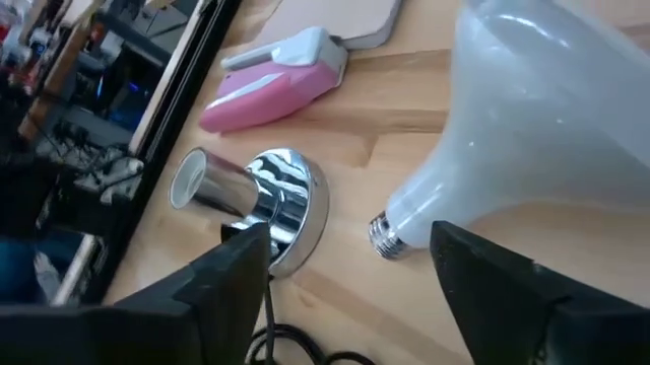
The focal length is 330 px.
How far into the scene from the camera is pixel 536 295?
0.060 metres

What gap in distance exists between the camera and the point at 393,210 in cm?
16.6

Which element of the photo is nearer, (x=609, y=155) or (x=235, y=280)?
(x=235, y=280)

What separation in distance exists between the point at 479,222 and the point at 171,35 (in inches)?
128.72

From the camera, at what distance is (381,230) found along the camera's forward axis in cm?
17.7

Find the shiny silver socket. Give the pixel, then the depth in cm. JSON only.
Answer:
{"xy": [262, 202], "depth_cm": 22.4}

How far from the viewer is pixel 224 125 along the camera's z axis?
332 mm

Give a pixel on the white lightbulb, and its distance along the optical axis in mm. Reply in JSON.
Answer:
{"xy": [529, 132], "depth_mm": 109}

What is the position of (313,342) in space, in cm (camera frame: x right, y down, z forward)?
(-0.7, 9.5, 19.8)

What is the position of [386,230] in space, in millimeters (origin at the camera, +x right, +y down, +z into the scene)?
(32, 25, 174)

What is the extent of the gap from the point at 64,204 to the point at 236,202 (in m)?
0.288

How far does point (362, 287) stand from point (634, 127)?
0.140 m

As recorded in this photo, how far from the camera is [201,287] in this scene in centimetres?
6.6

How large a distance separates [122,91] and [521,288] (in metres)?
2.579

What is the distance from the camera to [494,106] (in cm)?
11.3

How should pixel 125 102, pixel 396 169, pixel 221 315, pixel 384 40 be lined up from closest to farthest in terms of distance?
pixel 221 315, pixel 396 169, pixel 384 40, pixel 125 102

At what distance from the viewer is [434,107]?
0.200 meters

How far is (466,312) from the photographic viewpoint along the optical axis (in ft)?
0.282

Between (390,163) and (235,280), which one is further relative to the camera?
(390,163)
